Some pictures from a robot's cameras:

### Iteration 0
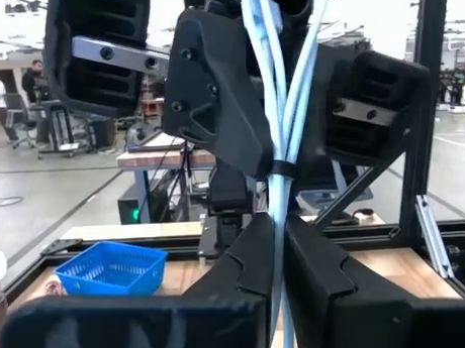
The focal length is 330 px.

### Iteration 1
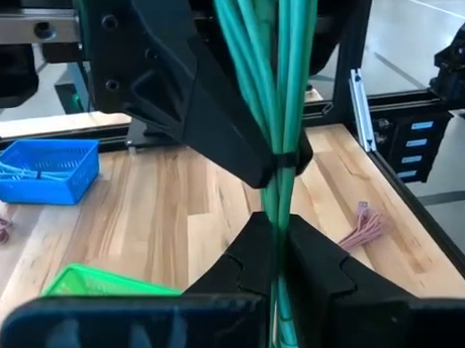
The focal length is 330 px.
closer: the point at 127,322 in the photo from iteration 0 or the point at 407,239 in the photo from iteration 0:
the point at 127,322 in the photo from iteration 0
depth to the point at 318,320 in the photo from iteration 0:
2.5 in
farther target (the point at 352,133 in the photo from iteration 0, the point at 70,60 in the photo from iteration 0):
the point at 352,133 in the photo from iteration 0
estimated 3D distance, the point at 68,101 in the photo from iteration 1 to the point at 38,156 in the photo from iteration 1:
57.6 in
